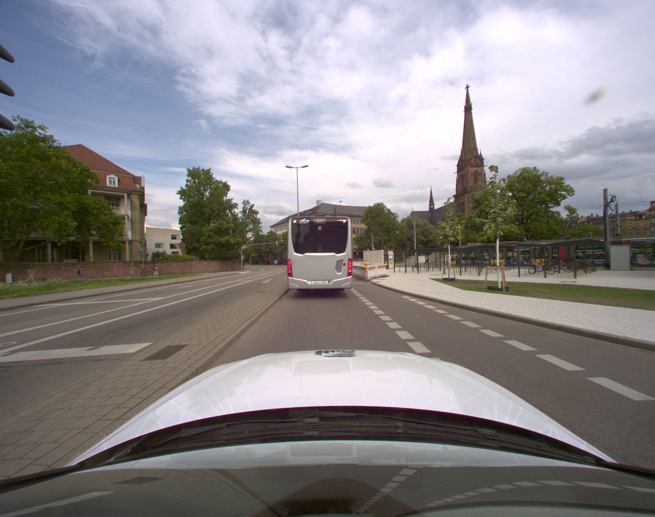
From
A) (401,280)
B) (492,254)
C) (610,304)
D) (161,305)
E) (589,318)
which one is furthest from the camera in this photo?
(492,254)

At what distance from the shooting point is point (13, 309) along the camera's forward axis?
11113 mm

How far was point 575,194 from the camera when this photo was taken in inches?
1882

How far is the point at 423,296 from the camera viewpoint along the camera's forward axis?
9.38 meters

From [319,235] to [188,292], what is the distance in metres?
10.0

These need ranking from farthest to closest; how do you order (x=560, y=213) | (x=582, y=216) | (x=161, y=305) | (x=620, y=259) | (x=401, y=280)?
(x=560, y=213) → (x=582, y=216) → (x=620, y=259) → (x=401, y=280) → (x=161, y=305)

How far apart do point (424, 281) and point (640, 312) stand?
9.89 meters

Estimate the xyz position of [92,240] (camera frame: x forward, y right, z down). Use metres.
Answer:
(39.83, -38.94, -2.61)

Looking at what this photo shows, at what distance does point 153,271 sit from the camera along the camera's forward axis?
36.2m

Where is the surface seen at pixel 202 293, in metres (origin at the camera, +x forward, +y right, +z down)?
(13.03, -6.89, 1.94)

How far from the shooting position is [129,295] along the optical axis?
48.0 ft

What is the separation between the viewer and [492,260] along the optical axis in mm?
31437

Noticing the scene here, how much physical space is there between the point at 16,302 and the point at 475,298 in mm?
21017

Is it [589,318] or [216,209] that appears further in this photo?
[216,209]

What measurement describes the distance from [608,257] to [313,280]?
2761 cm

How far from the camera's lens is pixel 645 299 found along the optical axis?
29.2 ft

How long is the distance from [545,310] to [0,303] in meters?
22.8

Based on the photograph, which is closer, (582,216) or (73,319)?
(73,319)

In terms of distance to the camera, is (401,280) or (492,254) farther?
(492,254)

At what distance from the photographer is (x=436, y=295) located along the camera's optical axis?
9382 millimetres

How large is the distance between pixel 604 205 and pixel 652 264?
6739 millimetres

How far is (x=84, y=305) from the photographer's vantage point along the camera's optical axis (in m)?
11.3

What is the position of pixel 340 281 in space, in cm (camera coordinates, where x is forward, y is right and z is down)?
(928, 31, 91)
